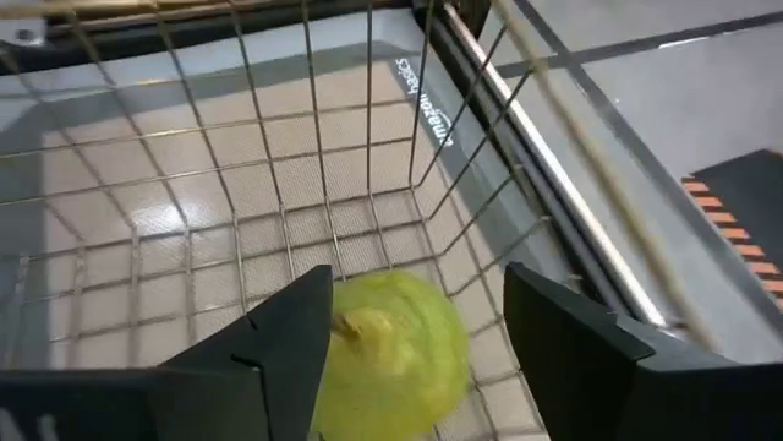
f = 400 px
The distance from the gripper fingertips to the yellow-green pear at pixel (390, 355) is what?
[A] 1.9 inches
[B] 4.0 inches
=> A
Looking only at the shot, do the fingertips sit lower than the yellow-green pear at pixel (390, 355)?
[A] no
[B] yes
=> A
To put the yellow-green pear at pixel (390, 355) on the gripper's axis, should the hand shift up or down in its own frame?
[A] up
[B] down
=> B
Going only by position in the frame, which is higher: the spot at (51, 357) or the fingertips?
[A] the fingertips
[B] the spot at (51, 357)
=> A
